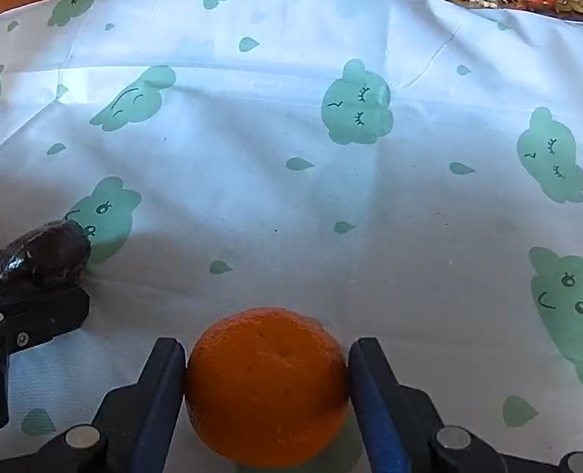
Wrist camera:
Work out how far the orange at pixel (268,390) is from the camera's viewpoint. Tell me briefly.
The depth of the orange at pixel (268,390) is 10.8 cm.
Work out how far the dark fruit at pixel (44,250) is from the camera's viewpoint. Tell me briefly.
The depth of the dark fruit at pixel (44,250) is 14.7 cm.
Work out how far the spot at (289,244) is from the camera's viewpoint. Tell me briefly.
The depth of the spot at (289,244) is 19.0 cm.
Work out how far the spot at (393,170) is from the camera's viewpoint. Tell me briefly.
The depth of the spot at (393,170) is 22.5 cm.
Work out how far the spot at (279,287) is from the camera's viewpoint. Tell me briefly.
The depth of the spot at (279,287) is 17.4 cm.
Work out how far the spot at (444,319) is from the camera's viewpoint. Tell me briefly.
The depth of the spot at (444,319) is 16.0 cm.
